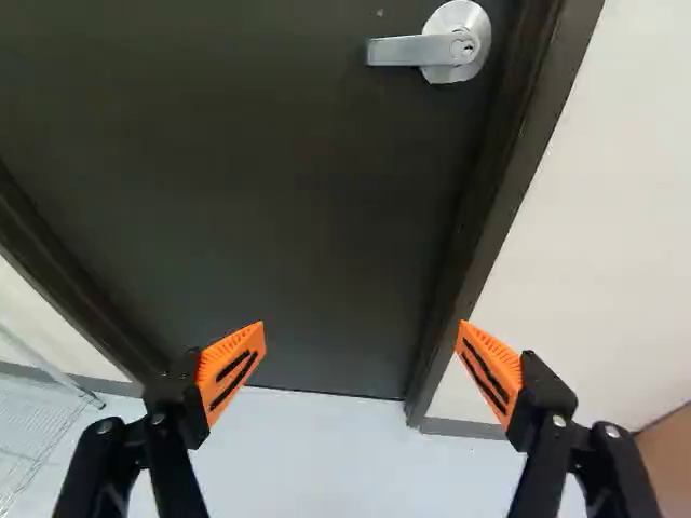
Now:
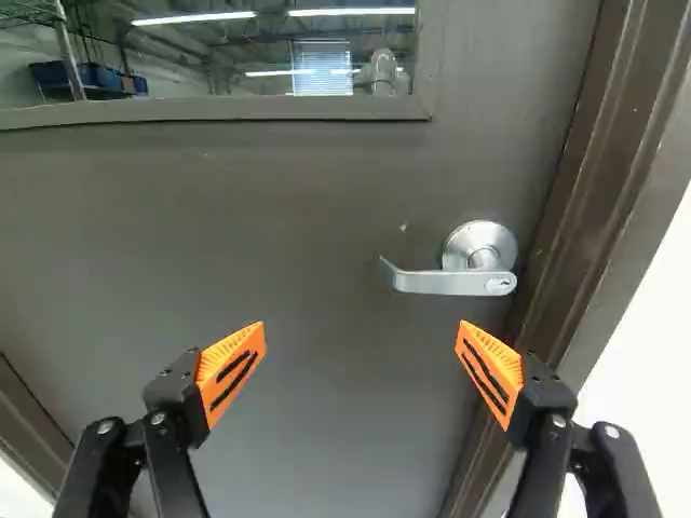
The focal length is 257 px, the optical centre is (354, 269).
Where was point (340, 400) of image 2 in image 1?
[327, 226]
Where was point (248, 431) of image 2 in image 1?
[250, 260]
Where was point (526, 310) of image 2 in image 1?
[497, 105]
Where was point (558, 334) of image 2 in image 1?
[519, 112]
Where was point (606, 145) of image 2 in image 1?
out of view
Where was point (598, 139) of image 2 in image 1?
out of view
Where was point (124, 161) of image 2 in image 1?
out of view
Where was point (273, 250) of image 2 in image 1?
[255, 38]
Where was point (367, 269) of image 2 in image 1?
[346, 61]
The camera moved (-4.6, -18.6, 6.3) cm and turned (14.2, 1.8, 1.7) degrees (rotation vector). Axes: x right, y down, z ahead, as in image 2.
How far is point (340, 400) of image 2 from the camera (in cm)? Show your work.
Match in image 1: (327, 226)
Lens distortion: small
Corrected for the turn = (327, 226) rotated by (-14.2, -1.8, -1.7) degrees = (319, 291)
Parallax in y = 291 - 400 = -109 px
Pixels from centre = 291 - 269 = 22 px
Depth = (focal length * move down - pixels from centre * move ahead) / parallax = (257 * (-18.6) - 22 * 6.3) / (-109) = (-4780.2 - 138.6) / (-109) = -4918.8 / (-109) = 45.1 cm
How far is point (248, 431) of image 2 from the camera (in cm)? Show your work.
Match in image 1: (250, 260)
Lens distortion: small
Corrected for the turn = (250, 260) rotated by (-14.2, -1.8, -1.7) degrees = (239, 328)
Parallax in y = 328 - 431 = -103 px
Pixels from centre = 328 - 269 = 59 px
Depth = (focal length * move down - pixels from centre * move ahead) / parallax = (257 * (-18.6) - 59 * 6.3) / (-103) = (-4780.2 - 371.7) / (-103) = -5151.9 / (-103) = 50.0 cm
